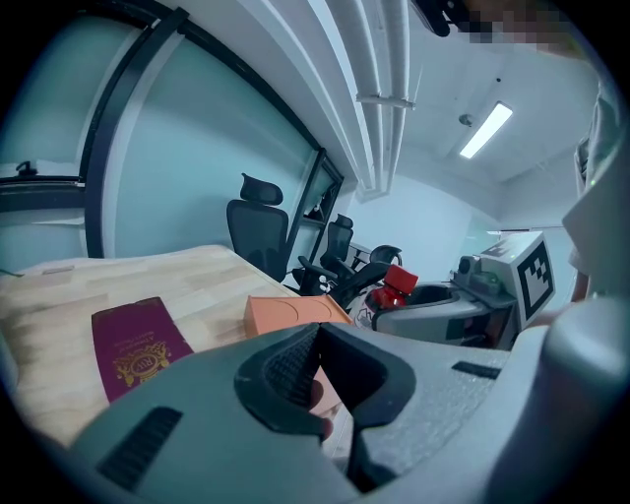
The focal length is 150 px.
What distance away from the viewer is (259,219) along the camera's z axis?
86.7 cm

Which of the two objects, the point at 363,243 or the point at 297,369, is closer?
the point at 297,369

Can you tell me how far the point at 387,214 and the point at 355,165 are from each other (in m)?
1.43

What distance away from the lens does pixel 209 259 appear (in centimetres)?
52.2

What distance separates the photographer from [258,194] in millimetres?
862

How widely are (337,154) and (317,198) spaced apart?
2.885 ft

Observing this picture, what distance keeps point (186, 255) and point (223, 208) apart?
576 mm

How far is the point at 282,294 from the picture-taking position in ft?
1.66

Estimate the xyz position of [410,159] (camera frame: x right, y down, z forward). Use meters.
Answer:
(2.059, -2.000, 2.654)

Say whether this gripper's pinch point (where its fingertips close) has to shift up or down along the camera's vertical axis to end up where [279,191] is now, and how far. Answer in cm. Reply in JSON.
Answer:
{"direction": "up", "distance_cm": 47.3}

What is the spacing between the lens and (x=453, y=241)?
2.48 metres

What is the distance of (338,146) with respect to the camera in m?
1.34

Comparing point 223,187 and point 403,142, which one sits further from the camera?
point 403,142

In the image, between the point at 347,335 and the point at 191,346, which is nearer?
the point at 347,335

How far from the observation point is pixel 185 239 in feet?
2.50

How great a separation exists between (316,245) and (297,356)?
252.3 centimetres

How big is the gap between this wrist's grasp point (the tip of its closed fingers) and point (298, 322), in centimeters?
23.7

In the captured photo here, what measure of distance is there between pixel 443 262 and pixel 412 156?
7.881 feet

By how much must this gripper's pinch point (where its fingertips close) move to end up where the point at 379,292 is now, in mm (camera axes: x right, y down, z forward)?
(54, -12, 28)

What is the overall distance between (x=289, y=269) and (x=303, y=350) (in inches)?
83.57

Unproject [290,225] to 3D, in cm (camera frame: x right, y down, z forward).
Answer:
(-30.7, -29.2, 170.8)

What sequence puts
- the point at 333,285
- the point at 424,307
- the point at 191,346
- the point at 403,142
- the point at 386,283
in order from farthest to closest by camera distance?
the point at 403,142
the point at 333,285
the point at 191,346
the point at 386,283
the point at 424,307

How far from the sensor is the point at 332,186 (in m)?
2.37

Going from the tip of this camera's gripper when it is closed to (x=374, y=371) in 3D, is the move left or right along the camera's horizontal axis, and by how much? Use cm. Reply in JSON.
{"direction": "right", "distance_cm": 1.8}

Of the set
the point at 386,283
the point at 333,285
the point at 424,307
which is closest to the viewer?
the point at 424,307

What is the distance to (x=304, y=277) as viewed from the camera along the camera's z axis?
117.9 cm

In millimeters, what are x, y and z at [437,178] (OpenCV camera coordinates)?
(2589, -1556, 2502)
